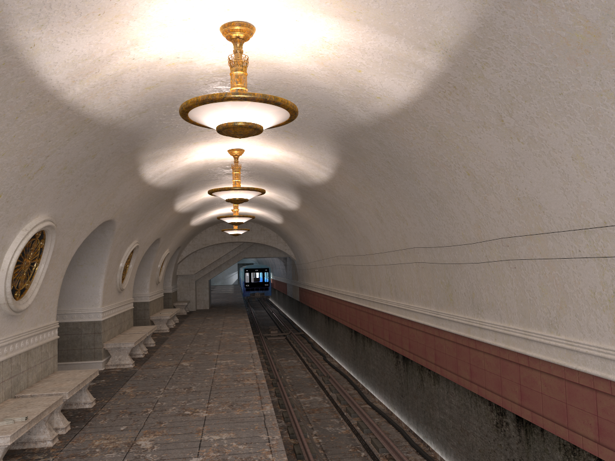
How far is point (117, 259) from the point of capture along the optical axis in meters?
11.3

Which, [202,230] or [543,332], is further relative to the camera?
[202,230]

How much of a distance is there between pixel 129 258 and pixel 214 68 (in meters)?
8.06

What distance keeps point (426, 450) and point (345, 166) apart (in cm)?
466

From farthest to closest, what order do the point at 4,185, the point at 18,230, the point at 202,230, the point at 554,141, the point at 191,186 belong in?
the point at 202,230
the point at 191,186
the point at 18,230
the point at 4,185
the point at 554,141

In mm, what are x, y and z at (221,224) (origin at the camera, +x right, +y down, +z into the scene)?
(-3775, -252, 23494)

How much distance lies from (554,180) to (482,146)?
810 millimetres

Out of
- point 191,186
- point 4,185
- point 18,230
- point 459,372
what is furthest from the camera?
point 191,186

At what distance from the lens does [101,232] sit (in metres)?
10.1

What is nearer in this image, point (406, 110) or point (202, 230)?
point (406, 110)

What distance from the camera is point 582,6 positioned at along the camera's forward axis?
117 inches

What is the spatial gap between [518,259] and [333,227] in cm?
770

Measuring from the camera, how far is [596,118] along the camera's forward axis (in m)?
3.52

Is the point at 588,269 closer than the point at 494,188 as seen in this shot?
Yes

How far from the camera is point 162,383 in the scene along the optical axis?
9.16 m

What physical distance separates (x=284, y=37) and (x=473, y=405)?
5.13 metres

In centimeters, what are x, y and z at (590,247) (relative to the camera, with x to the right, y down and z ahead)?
(225, 14, 423)

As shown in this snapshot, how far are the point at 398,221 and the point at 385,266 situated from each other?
6.53 ft

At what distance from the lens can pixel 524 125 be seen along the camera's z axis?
4.20m

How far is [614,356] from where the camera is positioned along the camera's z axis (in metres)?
4.14

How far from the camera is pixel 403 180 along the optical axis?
7.10 meters

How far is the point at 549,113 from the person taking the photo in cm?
387

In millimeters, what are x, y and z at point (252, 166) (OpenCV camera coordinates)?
(-1123, -1307, 10880)
